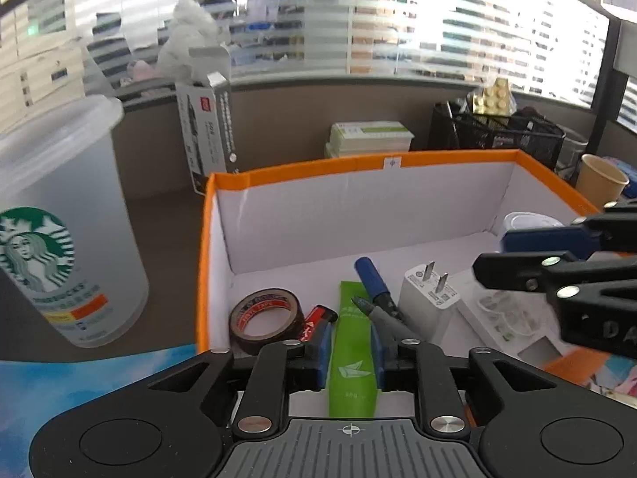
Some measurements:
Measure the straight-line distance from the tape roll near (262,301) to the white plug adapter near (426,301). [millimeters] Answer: Estimated: 125 millimeters.
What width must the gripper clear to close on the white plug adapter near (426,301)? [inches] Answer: Somewhere near 1.6 inches.
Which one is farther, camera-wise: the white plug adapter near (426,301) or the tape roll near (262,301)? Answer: The tape roll, by depth.
